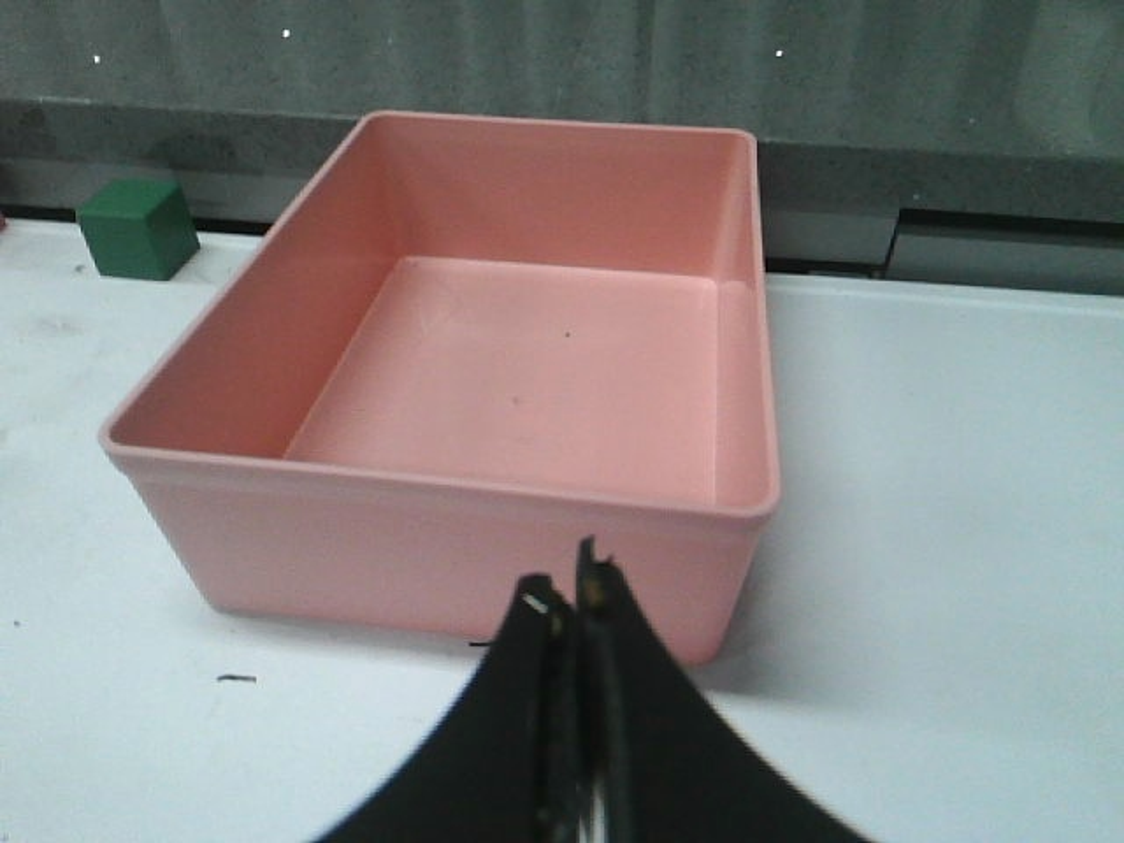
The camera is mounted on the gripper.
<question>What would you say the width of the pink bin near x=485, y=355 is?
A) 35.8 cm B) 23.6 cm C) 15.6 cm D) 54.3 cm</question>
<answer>B) 23.6 cm</answer>
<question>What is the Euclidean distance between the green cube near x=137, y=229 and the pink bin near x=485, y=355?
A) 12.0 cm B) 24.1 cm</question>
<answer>B) 24.1 cm</answer>
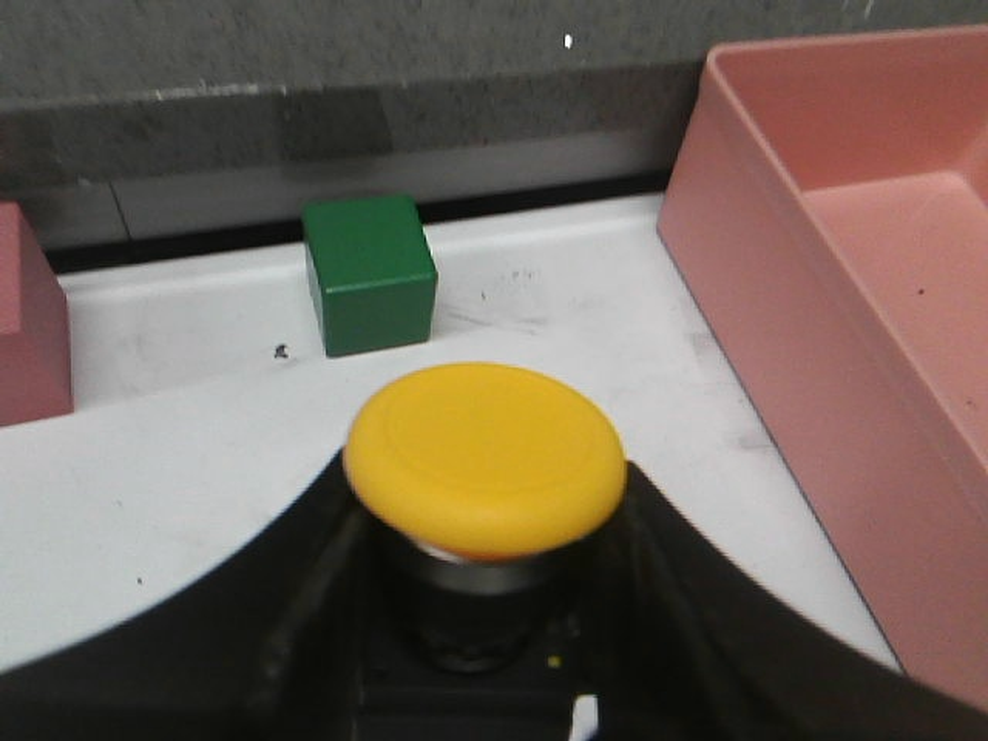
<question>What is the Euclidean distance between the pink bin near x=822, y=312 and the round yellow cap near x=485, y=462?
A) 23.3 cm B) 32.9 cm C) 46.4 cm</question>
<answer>A) 23.3 cm</answer>
